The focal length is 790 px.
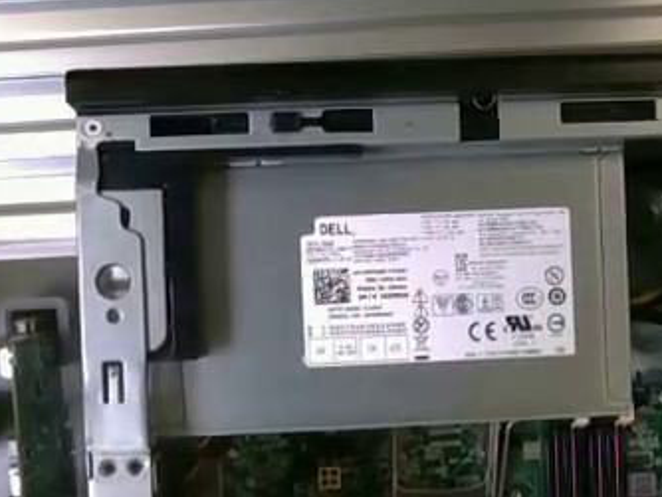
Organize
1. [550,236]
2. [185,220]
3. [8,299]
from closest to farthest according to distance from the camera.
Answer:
[185,220] < [550,236] < [8,299]

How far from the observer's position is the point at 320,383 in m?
0.22

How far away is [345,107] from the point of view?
21.7cm

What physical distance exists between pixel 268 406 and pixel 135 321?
0.150 ft

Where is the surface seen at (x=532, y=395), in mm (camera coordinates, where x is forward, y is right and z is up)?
(227, 57, -42)

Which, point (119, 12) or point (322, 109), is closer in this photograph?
point (322, 109)

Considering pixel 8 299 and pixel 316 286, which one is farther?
pixel 8 299

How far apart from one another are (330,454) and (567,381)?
6.18 inches

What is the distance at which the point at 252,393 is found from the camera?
0.718 feet

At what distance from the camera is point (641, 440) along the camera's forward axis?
0.38m

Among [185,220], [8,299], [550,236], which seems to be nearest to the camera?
[185,220]

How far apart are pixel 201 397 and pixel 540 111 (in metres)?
0.12

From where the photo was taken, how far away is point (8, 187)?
36.9cm

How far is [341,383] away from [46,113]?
23.1 cm

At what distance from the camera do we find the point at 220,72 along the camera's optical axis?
0.707 ft

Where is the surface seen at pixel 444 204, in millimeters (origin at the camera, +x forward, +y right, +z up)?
(229, 32, 12)

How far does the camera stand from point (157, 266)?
0.21 meters

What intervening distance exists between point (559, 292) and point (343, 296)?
6.2 cm

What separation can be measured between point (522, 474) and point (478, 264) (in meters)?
0.18

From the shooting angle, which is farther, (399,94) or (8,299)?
(8,299)

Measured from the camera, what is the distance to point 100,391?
200mm

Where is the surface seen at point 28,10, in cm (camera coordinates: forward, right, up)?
(37.7, -14.6, 11.5)

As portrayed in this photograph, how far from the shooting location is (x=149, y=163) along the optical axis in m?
0.21
